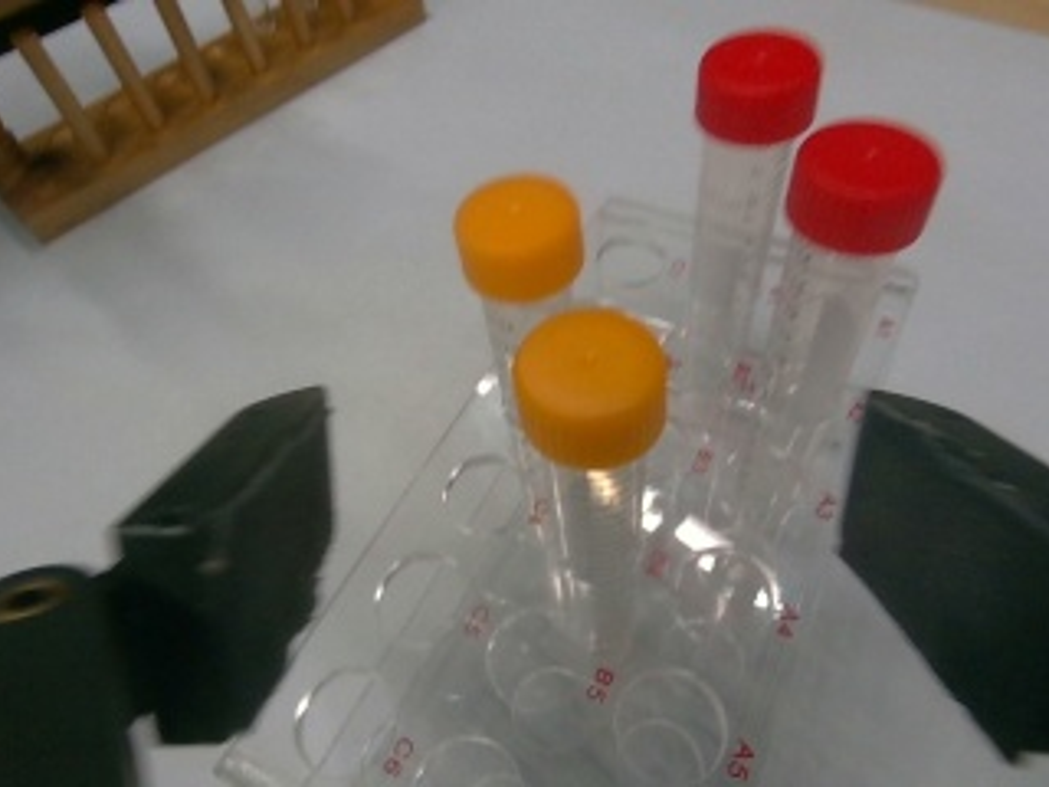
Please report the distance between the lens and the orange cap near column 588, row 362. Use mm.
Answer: 94 mm.
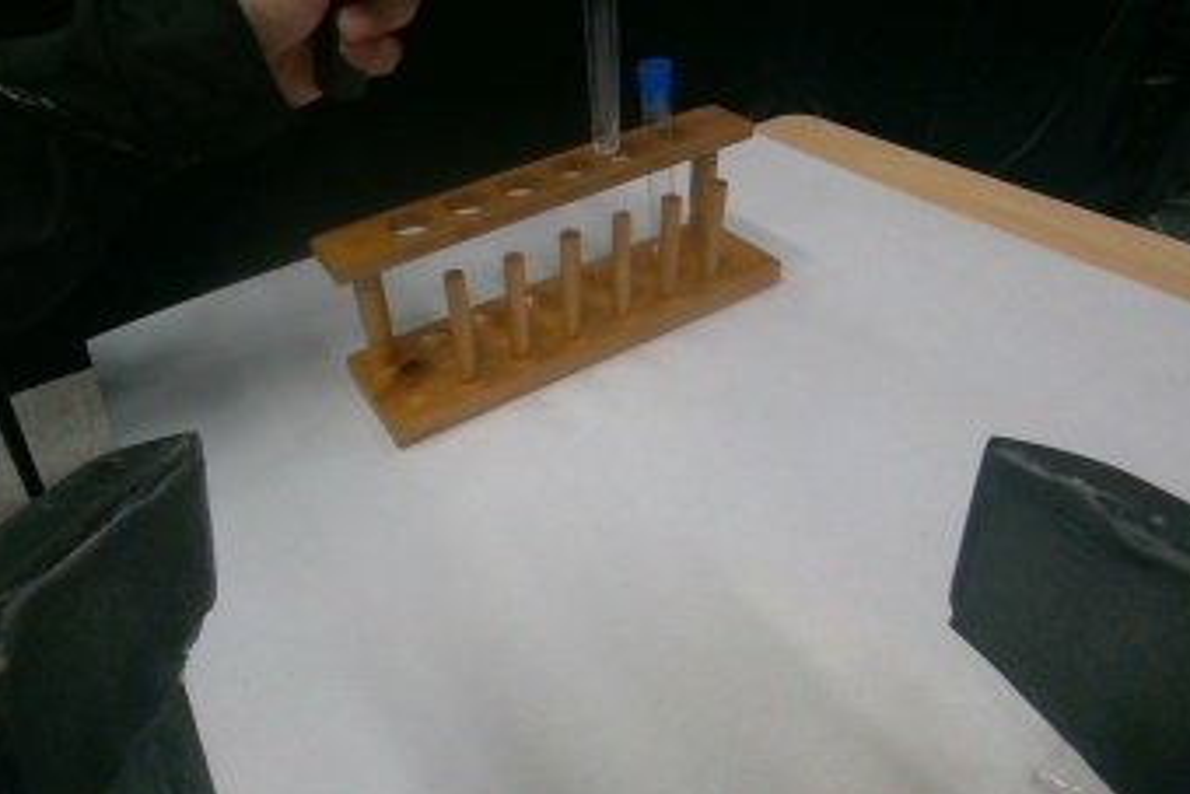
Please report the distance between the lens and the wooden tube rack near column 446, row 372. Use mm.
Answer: 382 mm.
